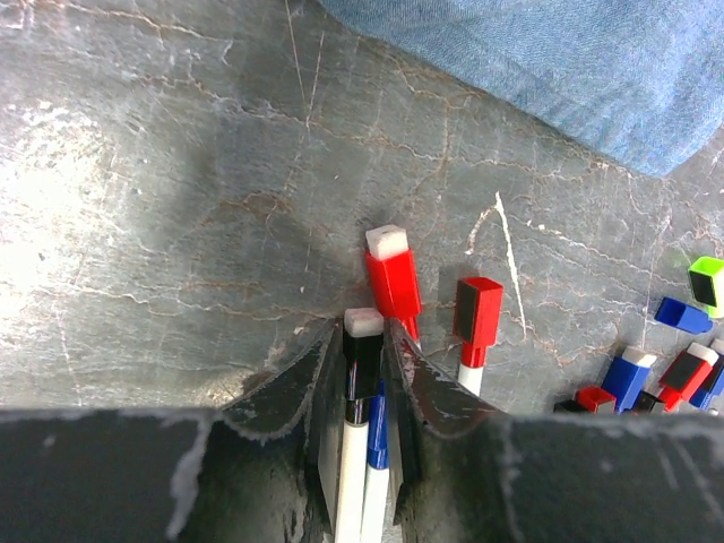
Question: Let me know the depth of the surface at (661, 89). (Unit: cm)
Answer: 14.2 centimetres.

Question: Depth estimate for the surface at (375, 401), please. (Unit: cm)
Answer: 15.4 centimetres.

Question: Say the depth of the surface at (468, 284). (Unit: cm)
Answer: 16.0 centimetres.

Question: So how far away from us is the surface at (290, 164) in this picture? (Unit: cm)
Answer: 13.0 centimetres.

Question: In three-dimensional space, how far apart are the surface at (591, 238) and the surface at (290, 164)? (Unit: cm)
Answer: 13.3 centimetres.

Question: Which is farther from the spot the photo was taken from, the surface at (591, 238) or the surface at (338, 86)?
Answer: The surface at (591, 238).

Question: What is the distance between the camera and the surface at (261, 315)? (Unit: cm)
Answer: 14.0 centimetres.

